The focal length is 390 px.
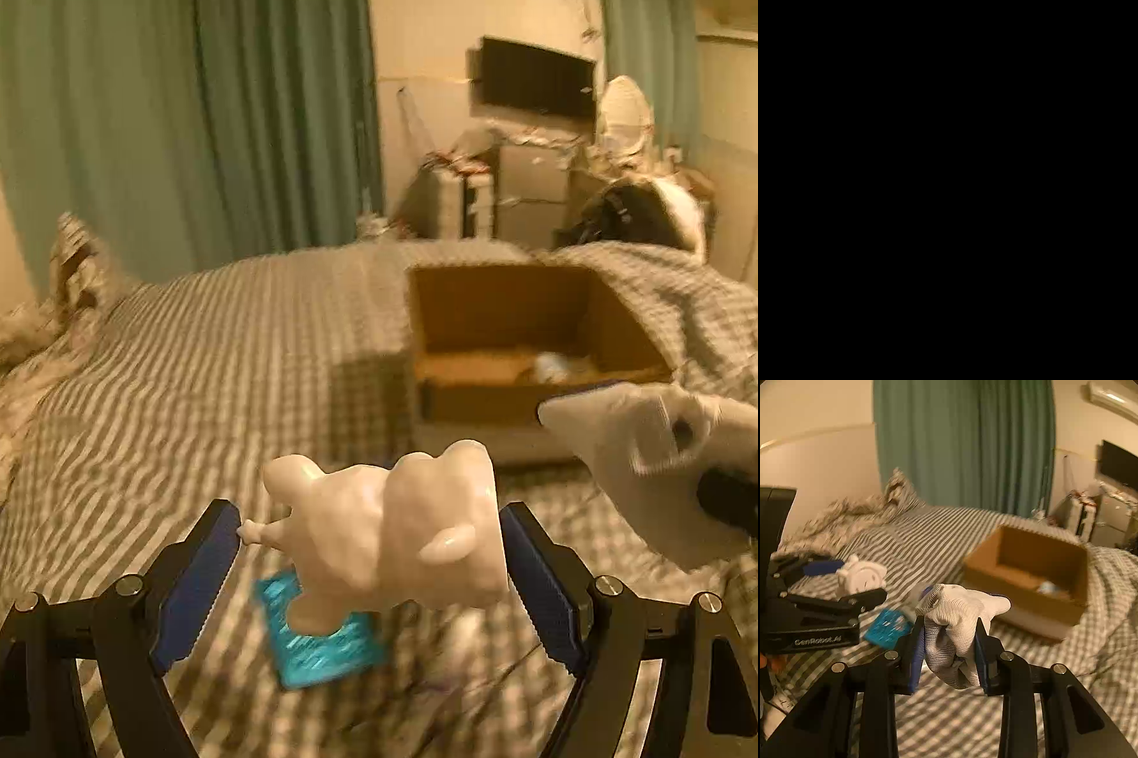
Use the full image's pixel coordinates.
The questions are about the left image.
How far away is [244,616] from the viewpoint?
0.716ft

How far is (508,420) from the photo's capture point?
0.280m

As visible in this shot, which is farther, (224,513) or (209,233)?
(209,233)

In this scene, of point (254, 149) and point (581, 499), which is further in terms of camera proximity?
point (254, 149)

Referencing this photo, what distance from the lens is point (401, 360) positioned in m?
0.450

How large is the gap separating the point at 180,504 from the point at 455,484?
0.305 m

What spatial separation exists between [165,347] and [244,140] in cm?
191.8

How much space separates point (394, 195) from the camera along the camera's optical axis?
2.104 metres

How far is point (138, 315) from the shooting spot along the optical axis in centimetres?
58.6

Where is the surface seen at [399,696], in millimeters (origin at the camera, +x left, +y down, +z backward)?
(-14, 201, -191)

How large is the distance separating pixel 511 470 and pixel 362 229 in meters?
1.564

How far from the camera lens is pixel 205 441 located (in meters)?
0.374

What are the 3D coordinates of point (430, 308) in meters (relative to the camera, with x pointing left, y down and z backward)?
(-0.056, -0.077, -0.426)

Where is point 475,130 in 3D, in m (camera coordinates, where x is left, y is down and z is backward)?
(-0.543, -1.400, -1.836)

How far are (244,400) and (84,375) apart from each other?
237 mm

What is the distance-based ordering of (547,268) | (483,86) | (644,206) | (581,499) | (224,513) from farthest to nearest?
(483,86)
(644,206)
(547,268)
(581,499)
(224,513)

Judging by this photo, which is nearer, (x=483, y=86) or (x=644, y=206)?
(x=644, y=206)

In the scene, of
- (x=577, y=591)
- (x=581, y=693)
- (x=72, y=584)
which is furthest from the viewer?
(x=72, y=584)

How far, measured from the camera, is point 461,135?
1.867 m

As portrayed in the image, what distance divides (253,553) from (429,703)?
0.586 ft

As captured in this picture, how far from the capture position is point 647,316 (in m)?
0.484

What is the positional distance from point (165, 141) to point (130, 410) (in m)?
1.452

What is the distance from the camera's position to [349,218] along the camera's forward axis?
7.202 feet
